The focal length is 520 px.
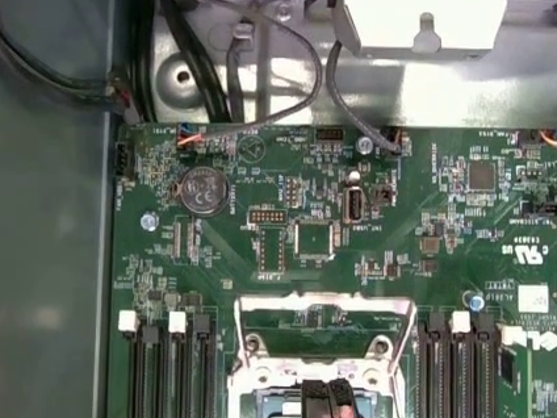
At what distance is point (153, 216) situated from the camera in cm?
23.0

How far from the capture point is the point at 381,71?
243 millimetres

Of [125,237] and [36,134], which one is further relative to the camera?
[125,237]

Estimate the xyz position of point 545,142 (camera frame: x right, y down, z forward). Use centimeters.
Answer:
(11.9, -3.0, 22.7)

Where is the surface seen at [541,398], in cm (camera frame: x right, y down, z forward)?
(11.4, 8.2, 22.6)

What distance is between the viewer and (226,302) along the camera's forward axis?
23.0 cm

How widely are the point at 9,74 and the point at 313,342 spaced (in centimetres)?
15.6

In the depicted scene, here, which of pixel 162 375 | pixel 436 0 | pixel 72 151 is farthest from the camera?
pixel 162 375

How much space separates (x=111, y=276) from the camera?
23.3 cm

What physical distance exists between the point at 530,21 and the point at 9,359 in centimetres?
25.6

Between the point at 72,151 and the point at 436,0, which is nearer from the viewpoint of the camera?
the point at 436,0

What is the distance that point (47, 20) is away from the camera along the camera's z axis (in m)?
0.169

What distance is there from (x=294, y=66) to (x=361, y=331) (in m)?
0.125

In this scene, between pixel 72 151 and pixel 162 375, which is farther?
pixel 162 375

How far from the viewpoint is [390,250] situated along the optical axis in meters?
0.228

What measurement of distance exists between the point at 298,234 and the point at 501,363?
101 mm

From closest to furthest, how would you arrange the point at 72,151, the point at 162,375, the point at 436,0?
the point at 436,0 < the point at 72,151 < the point at 162,375

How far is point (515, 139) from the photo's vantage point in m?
0.228

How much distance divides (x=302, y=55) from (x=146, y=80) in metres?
0.075

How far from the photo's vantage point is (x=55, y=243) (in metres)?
0.183

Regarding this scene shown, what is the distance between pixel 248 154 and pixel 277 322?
75mm

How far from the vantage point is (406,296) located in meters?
0.228

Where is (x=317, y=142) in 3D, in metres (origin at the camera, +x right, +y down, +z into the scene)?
(0.017, -0.030, 0.230)
